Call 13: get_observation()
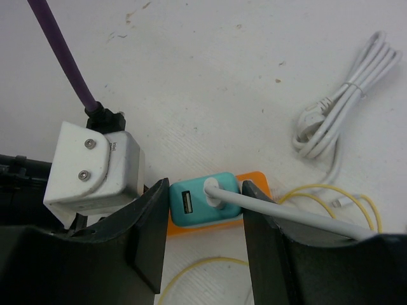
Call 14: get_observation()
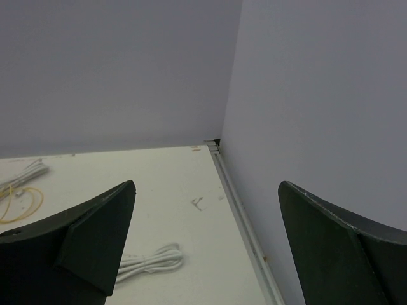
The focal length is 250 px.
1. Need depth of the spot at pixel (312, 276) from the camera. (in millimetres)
~102 mm
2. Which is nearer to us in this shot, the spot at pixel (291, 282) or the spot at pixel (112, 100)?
the spot at pixel (291, 282)
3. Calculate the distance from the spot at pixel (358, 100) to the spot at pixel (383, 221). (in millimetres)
~168 mm
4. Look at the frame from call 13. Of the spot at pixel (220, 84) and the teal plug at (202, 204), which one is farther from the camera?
the spot at pixel (220, 84)
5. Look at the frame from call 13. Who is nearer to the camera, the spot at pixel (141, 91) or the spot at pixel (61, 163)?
the spot at pixel (61, 163)
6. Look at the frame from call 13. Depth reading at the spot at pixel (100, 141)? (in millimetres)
~134 mm
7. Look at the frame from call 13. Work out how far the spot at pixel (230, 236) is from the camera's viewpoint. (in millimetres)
~283 mm
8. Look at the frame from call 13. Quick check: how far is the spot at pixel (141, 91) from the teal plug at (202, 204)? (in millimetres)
~271 mm
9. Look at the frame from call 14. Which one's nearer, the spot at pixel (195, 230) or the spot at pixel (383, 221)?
the spot at pixel (383, 221)
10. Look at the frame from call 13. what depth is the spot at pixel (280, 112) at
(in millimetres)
~316 mm
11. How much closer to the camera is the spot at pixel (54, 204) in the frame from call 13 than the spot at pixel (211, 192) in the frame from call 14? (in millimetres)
597 mm
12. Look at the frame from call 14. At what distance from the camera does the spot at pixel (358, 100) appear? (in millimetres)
~350 mm
